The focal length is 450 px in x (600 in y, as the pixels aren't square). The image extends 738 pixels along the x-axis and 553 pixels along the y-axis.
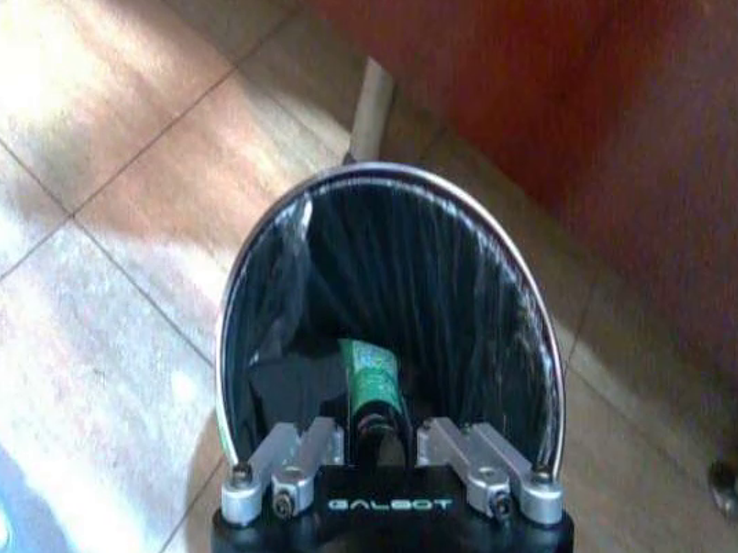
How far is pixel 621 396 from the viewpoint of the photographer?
620 mm

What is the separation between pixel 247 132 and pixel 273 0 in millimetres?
224

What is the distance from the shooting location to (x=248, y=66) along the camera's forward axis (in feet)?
2.261

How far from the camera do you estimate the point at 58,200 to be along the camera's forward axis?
553mm

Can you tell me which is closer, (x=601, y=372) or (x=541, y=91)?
(x=541, y=91)

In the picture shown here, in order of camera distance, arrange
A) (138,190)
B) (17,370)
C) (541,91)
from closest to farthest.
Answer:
(541,91)
(17,370)
(138,190)

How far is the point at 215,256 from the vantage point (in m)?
0.571

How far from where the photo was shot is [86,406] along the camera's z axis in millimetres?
478

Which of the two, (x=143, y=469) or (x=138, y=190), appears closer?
(x=143, y=469)

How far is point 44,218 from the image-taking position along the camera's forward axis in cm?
54.2

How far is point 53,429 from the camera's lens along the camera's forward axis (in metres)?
0.463

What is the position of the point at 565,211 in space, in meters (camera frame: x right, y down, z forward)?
(0.189, -0.047, 0.438)

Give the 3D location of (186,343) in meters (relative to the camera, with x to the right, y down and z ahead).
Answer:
(-0.219, 0.060, 0.525)

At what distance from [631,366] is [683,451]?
0.100m

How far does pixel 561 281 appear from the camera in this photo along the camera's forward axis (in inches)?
26.20

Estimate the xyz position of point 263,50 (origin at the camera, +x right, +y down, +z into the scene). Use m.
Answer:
(-0.170, -0.273, 0.707)

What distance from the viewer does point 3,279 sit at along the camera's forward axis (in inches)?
19.97

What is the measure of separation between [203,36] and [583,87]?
0.572m

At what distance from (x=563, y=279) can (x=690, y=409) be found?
0.691ft

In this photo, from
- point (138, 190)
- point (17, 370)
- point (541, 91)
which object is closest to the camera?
point (541, 91)

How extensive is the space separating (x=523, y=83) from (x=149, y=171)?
18.82 inches

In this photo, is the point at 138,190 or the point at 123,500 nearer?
the point at 123,500

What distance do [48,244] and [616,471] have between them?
0.744m
